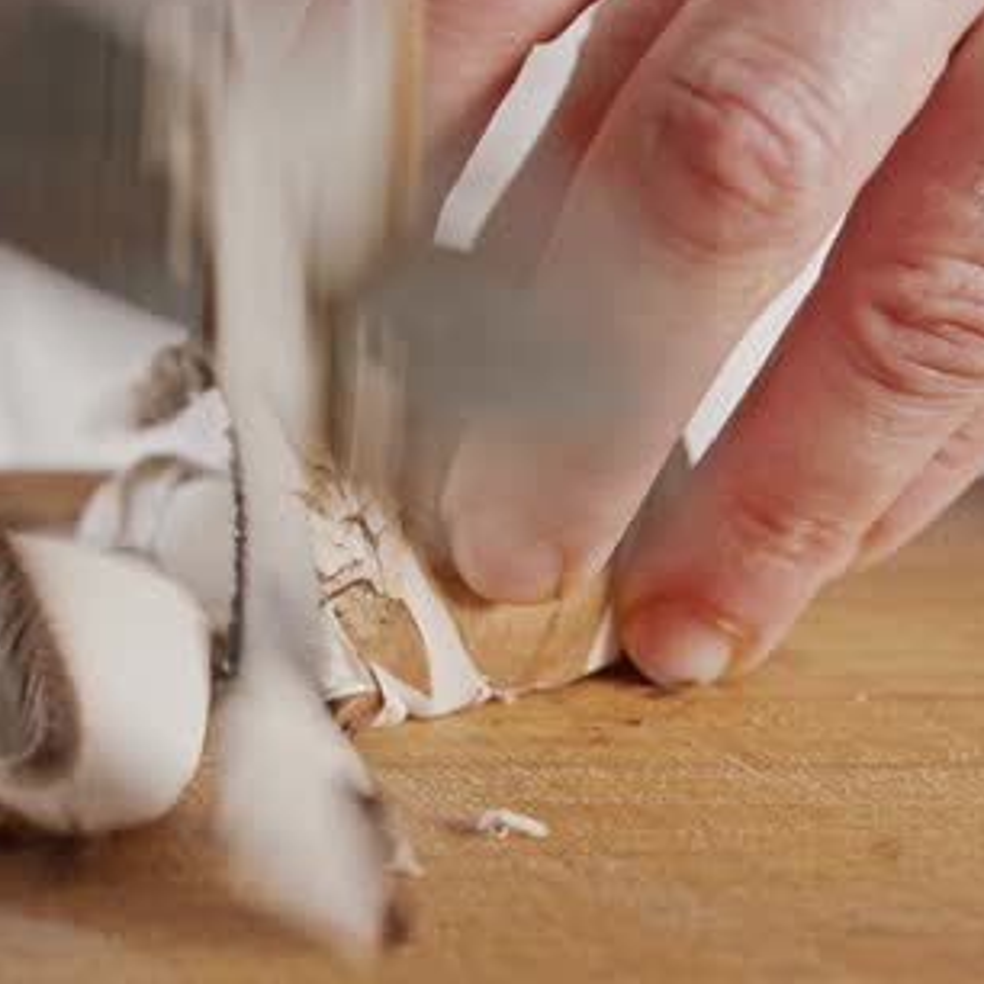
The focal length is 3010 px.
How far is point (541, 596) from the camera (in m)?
0.306
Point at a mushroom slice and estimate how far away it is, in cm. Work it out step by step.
Pixel: (88, 689)
Edge pixels: (78, 831), (98, 551)
Size in pixels = √((98 − 78)² + (831 − 551)²) = 281 px
Actual size ≈ 2.6 cm
Depth = focal length × actual size ÷ size in pixels = 3010 × 2.6 ÷ 281 = 27.9 cm
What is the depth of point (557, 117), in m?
0.308
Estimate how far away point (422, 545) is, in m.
0.304
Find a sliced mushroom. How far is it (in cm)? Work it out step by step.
Pixel: (361, 596)
Edge pixels: (98, 493), (586, 673)
Size in pixels = √((586 − 98)² + (673 − 493)²) = 520 px
Actual size ≈ 5.3 cm
Depth = focal length × actual size ÷ size in pixels = 3010 × 5.3 ÷ 520 = 30.7 cm
